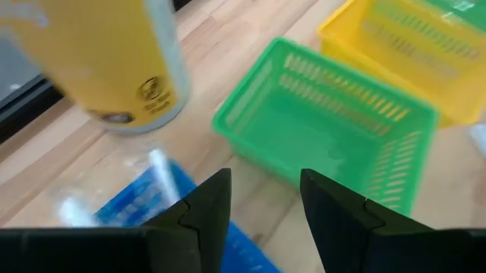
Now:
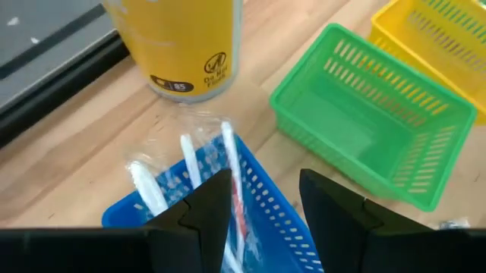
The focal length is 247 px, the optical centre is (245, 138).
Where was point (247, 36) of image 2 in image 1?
[198, 60]
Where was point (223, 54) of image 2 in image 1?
[160, 79]
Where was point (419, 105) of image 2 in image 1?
[381, 113]
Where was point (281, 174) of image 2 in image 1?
[241, 203]
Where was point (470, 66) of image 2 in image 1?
[429, 69]
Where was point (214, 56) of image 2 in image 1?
[148, 81]
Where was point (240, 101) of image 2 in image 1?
[193, 127]
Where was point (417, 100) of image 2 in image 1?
[377, 107]
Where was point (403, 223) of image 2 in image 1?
on the gripper
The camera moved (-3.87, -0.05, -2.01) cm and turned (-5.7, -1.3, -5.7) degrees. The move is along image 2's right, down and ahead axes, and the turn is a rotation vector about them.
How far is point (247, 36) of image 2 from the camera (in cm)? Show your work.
Same point in image 1: (198, 60)
Lens distortion: small
Corrected for the turn = (198, 60) rotated by (5.7, 1.3, 5.7) degrees = (212, 28)
Shift in x = 212 − 247 = -35 px
Pixels from centre = 212 − 245 = -33 px
Depth = (focal length × move right − pixels from centre × move ahead) ÷ shift = (247 × (-3.87) − (-33) × (-2.01)) ÷ (-35) = (-955.89 − 66.33) ÷ (-35) = -1022.22 ÷ (-35) = 29.2 cm
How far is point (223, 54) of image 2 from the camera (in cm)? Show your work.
Same point in image 1: (160, 79)
Lens distortion: small
Corrected for the turn = (160, 79) rotated by (5.7, 1.3, 5.7) degrees = (171, 45)
Shift in x = 171 − 223 = -52 px
Pixels from centre = 171 − 245 = -74 px
Depth = (focal length × move right − pixels from centre × move ahead) ÷ shift = (247 × (-3.87) − (-74) × (-2.01)) ÷ (-52) = (-955.89 − 148.74) ÷ (-52) = -1104.63 ÷ (-52) = 21.2 cm
